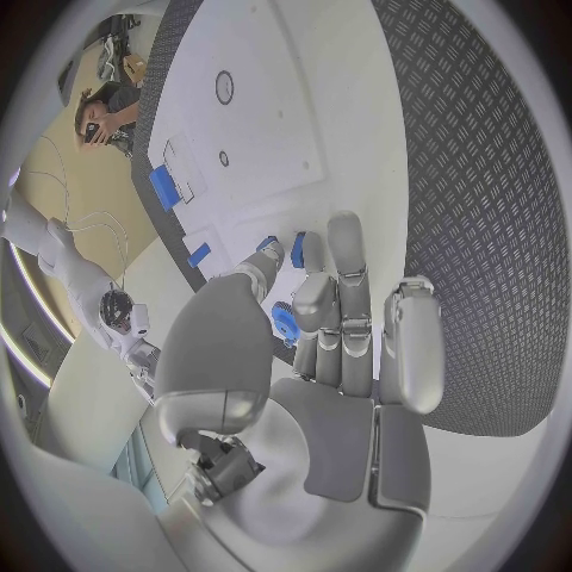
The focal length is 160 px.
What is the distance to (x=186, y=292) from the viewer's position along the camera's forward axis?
1.236 metres

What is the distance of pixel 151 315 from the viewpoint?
1020 millimetres

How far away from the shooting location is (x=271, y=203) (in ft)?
0.422

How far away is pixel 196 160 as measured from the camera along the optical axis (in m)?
0.148

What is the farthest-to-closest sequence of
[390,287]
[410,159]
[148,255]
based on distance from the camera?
[148,255] → [390,287] → [410,159]

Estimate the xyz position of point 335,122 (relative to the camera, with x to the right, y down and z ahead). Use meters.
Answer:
(0.026, -0.074, 0.070)

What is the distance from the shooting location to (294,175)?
98mm

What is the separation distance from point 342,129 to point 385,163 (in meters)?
0.028

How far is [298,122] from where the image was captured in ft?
0.248

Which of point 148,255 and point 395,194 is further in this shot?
point 148,255

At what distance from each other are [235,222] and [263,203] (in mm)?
55

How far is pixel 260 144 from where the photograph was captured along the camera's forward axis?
0.096 metres

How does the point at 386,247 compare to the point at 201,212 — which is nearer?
the point at 386,247

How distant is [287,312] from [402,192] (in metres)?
0.169

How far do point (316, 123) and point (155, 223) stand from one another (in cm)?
59.1

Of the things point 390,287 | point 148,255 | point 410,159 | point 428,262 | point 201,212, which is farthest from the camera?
point 148,255

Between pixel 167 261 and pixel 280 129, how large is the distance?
1450 millimetres

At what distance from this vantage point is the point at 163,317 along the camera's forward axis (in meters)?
1.096

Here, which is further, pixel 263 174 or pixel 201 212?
pixel 201 212

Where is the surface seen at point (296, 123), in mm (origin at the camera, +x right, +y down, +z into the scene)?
(4, -78, 77)

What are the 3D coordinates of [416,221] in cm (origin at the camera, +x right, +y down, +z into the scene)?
(8.1, -3.4, 8.1)

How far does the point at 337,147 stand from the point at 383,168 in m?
0.028

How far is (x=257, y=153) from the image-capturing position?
3.98 inches
